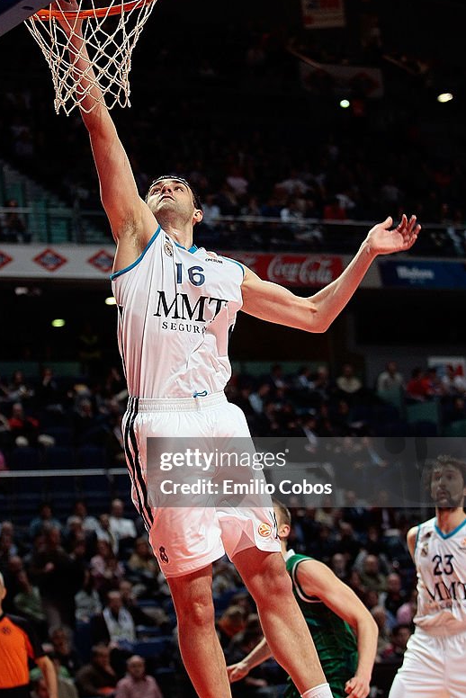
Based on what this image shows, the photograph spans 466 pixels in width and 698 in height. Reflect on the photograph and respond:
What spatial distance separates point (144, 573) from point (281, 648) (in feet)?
27.8

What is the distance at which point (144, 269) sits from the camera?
16.1 feet

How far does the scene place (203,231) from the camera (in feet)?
59.2

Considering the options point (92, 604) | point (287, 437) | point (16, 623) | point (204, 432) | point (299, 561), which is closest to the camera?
point (204, 432)

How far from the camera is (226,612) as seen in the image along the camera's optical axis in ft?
38.1

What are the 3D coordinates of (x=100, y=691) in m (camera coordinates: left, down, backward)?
(1.25, 3.23, -10.83)

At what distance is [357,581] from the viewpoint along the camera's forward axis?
1319 centimetres

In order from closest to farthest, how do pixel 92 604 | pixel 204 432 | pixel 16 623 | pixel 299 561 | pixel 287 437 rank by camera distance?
pixel 204 432 < pixel 299 561 < pixel 16 623 < pixel 92 604 < pixel 287 437

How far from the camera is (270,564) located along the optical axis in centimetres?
474

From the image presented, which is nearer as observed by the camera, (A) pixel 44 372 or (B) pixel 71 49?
(B) pixel 71 49

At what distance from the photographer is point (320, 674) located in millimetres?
4717

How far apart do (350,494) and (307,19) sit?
1152 centimetres

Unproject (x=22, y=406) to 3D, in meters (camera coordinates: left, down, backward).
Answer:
(2.99, 0.81, -16.25)

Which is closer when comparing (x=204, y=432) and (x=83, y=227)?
(x=204, y=432)

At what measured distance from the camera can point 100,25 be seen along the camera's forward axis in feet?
17.4

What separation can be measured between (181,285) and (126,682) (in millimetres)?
6561

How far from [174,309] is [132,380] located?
0.36m

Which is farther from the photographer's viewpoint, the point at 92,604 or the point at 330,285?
the point at 92,604

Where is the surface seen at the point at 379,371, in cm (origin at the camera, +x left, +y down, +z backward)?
(-299, 45, -2346)

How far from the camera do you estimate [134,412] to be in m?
4.90

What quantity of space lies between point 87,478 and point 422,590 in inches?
289

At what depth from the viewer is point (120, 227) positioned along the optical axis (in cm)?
492

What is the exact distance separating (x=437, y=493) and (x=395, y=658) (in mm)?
5186
